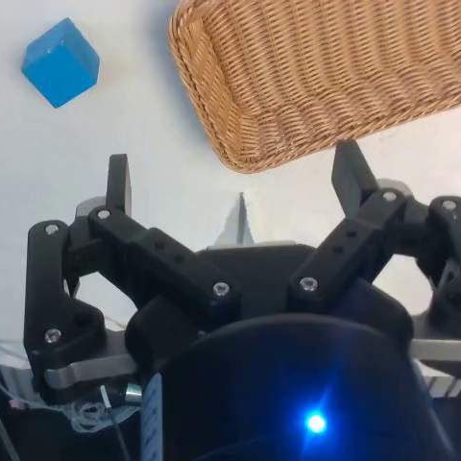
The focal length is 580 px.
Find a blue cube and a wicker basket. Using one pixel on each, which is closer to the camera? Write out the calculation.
Blue cube: pixel (60, 62), depth ≈ 52.2 cm
Wicker basket: pixel (303, 77), depth ≈ 57.6 cm
Compare the depths: 52.2 < 57.6
Closer: blue cube
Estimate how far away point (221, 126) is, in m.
0.564
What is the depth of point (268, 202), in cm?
71.2
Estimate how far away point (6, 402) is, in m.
1.063
